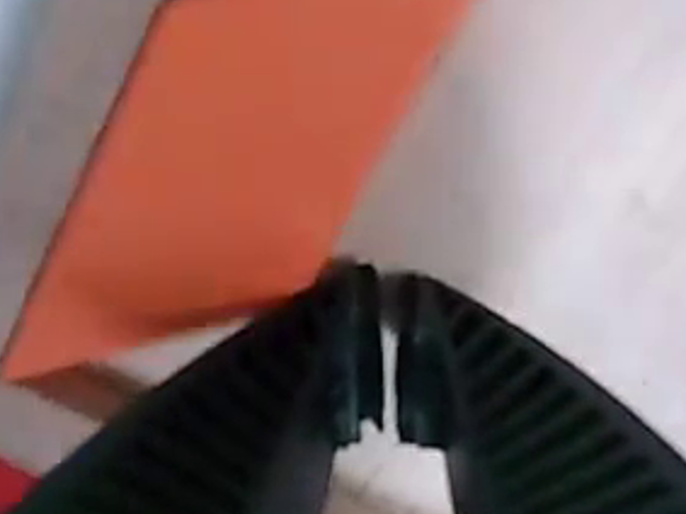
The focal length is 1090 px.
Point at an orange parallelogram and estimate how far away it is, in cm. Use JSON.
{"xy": [250, 141], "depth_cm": 11.2}
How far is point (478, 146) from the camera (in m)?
0.114
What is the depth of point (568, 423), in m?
0.100
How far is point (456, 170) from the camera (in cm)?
11.6
